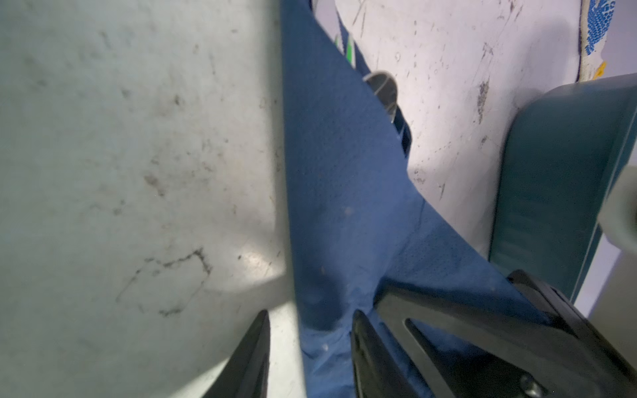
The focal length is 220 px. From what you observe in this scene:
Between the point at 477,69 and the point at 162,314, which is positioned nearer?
the point at 162,314

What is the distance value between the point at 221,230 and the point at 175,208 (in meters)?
0.016

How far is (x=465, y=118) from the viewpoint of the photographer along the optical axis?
157 millimetres

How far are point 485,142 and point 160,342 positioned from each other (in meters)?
0.239

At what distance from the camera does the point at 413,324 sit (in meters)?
0.117

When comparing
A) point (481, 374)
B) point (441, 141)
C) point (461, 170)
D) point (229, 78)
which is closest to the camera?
point (229, 78)

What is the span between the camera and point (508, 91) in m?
0.188

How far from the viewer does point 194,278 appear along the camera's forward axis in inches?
3.02

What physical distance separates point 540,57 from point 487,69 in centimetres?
11.0

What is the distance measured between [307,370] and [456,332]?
75mm

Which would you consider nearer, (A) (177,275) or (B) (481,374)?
(A) (177,275)

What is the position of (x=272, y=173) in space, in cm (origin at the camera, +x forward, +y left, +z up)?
(8.4, 1.5, 0.8)

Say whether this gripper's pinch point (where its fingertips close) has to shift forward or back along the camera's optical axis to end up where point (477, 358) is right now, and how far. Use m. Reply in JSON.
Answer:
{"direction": "forward", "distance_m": 0.023}

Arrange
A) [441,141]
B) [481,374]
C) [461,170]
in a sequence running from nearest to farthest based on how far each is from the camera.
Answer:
1. [481,374]
2. [441,141]
3. [461,170]

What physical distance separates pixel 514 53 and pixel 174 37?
0.790 feet

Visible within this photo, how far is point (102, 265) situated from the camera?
6.2cm

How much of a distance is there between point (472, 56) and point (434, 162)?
0.068 m

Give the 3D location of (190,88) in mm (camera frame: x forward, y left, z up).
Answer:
(64, 35, 29)

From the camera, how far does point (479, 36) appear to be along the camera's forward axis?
0.144 m

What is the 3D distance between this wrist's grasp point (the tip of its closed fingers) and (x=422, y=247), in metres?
0.064

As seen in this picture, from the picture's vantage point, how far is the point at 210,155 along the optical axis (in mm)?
71

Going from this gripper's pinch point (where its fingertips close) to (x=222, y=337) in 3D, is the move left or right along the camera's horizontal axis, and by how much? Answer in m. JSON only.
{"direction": "left", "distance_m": 0.034}

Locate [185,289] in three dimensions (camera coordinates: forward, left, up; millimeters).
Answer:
(76, 43, -30)

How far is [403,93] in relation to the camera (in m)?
0.115

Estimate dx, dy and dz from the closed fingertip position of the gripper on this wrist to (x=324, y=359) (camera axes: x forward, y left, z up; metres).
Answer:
(0.020, -0.007, -0.027)

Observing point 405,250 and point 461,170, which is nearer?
point 405,250

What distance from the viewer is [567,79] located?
279mm
